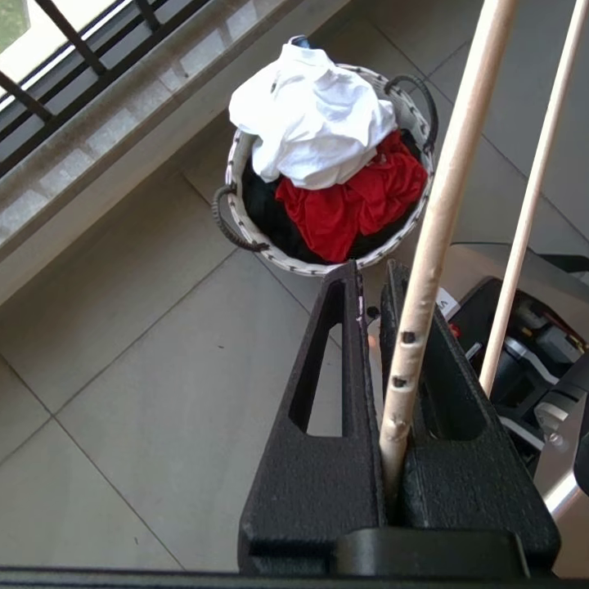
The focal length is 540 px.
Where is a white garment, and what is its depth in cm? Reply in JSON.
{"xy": [307, 105], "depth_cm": 83.9}
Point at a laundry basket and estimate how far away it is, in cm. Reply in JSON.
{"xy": [252, 240], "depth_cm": 93.3}
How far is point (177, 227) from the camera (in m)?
1.251
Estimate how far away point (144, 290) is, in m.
1.242
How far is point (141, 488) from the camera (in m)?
1.221
